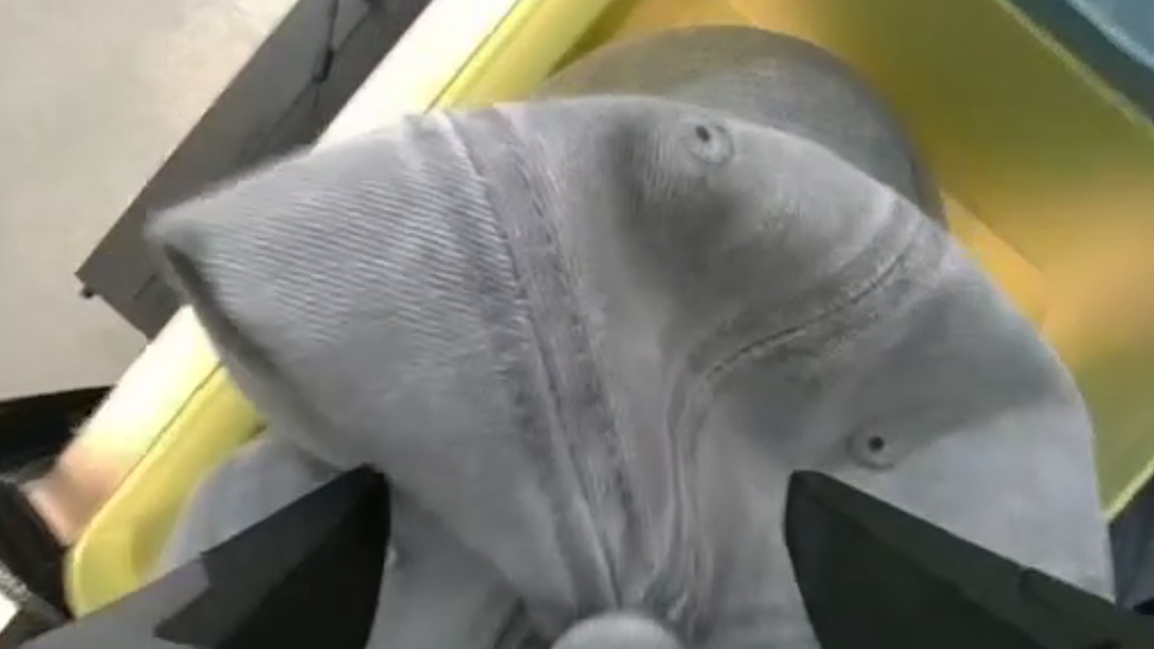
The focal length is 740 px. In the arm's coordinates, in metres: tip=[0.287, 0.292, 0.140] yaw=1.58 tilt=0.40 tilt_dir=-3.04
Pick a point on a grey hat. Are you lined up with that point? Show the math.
Grey hat: pixel (668, 419)
Where the gripper would land: (603, 507)
Error right in the picture ≈ 0.010 m
Error up in the picture ≈ 0.013 m
Picture right, in the arm's axes = (cos(yaw), sin(yaw)) = (cos(1.58), sin(1.58)) = (-0.009, 1.000)
Picture up, in the arm's axes = (-sin(yaw), cos(yaw)) = (-1.000, -0.009)
Move = error right * picture right + error up * picture up = 0.010 * (-0.009, 1.000) + 0.013 * (-1.000, -0.009) = (-0.013, 0.010) m
New position = tip + move = (0.287, 0.292) + (-0.013, 0.010) = (0.274, 0.302) m
Length of the move = sqrt((-0.013)^2 + 0.010^2) = 0.016 m
Lined up (within 0.02 m)? 0.016 < 0.02, so yes
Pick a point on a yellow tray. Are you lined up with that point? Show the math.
Yellow tray: pixel (1036, 167)
Where the gripper would land: (603, 507)
Error right in the picture ≈ 0.129 m
Error up in the picture ≈ 0.084 m
Picture right, in the arm's axes = (cos(yaw), sin(yaw)) = (cos(1.58), sin(1.58)) = (-0.009, 1.000)
Picture up, in the arm's axes = (-sin(yaw), cos(yaw)) = (-1.000, -0.009)
Move = error right * picture right + error up * picture up = 0.129 * (-0.009, 1.000) + 0.084 * (-1.000, -0.009) = (-0.085, 0.128) m
New position = tip + move = (0.287, 0.292) + (-0.085, 0.128) = (0.202, 0.420) m
Length of the move = sqrt((-0.085)^2 + 0.128^2) = 0.154 m
Lined up (within 0.02 m)? 0.154 >= 0.02, so no
